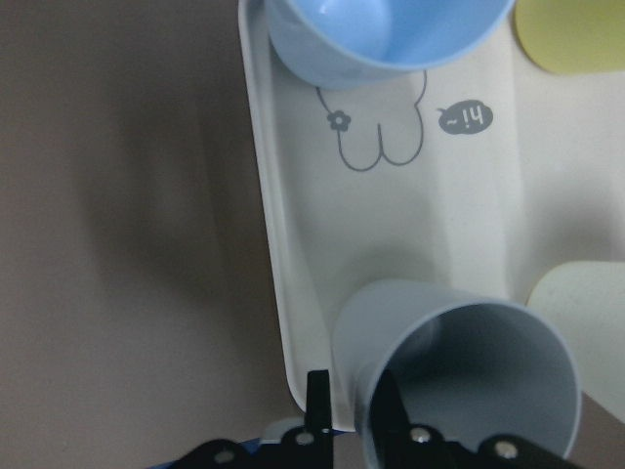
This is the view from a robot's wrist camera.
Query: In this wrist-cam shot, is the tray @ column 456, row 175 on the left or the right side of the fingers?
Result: Right.
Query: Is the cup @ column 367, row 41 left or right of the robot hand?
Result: Right.
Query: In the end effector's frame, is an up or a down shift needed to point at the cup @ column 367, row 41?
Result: Up.
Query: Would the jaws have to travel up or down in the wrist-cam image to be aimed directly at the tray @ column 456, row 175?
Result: Up.
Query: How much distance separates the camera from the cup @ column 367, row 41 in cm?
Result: About 20cm.
